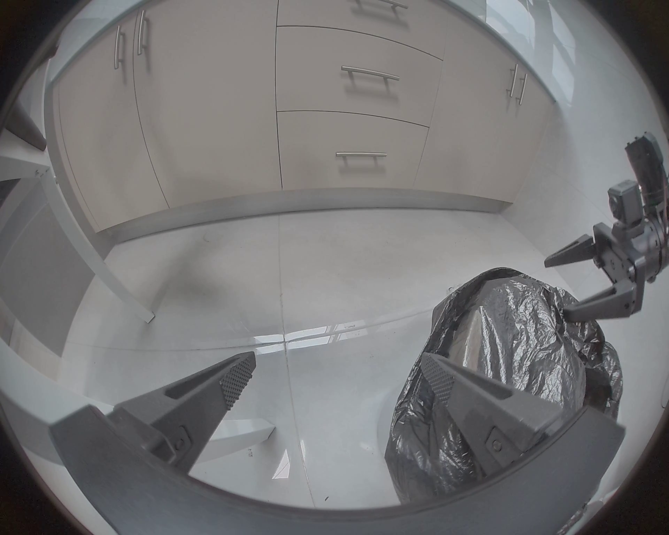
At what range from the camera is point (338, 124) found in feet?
1.330

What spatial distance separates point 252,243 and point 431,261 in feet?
1.769

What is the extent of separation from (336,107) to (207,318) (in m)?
0.595

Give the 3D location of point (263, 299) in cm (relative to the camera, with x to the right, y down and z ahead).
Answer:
(-15.6, 7.1, 38.4)

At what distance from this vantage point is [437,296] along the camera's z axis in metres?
0.419

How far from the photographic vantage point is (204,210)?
54.0 cm

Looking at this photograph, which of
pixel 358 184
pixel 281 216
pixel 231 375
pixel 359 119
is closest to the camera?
pixel 231 375

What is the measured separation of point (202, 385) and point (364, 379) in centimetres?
29.6

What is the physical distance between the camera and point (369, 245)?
20.97 inches

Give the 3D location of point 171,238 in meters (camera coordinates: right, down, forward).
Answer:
(-0.590, -0.107, 0.512)

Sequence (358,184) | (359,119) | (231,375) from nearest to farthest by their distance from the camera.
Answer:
(231,375), (359,119), (358,184)

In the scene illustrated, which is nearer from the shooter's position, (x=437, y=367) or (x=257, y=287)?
(x=437, y=367)

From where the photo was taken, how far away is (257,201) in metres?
0.573

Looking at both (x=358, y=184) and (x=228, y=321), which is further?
(x=358, y=184)

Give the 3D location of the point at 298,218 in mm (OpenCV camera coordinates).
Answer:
(-123, -173, 615)

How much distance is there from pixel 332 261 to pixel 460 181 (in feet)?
2.087

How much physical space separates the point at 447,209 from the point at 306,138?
73.3 centimetres

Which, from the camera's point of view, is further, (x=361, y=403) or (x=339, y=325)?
(x=339, y=325)

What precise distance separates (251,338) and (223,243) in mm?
334

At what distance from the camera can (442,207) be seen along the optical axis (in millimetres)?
763

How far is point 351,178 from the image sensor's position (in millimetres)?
531

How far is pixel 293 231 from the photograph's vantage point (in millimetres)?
561

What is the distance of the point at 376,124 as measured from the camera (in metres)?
0.421
